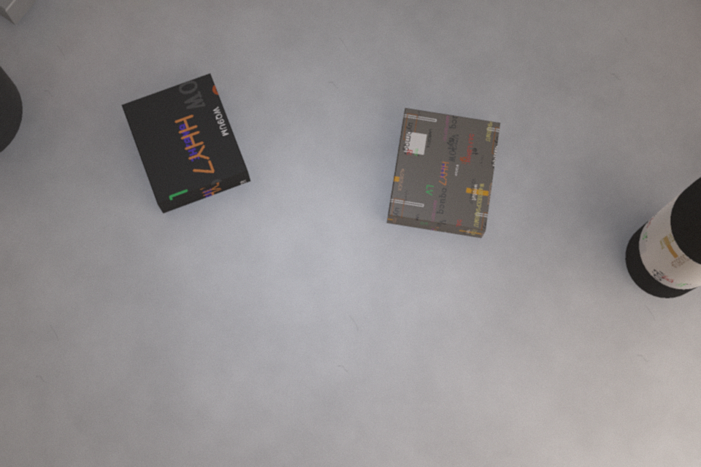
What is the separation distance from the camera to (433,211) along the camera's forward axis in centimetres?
81.2

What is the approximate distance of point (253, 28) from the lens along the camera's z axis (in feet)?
2.854

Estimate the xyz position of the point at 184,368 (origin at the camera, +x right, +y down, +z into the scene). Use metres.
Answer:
(-0.123, 0.100, 0.808)

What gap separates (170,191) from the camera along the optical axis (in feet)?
2.657

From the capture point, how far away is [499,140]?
2.794 ft

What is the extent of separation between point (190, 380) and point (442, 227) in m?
0.218

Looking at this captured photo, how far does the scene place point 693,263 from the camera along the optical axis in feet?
2.355

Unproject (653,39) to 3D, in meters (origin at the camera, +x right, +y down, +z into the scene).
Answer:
(0.241, -0.155, 0.872)

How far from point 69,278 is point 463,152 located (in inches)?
12.20

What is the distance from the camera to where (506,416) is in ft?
2.637

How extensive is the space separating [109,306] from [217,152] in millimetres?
140

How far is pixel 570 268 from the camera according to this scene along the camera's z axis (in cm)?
82.9

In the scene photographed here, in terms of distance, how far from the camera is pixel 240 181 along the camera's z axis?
83.1cm
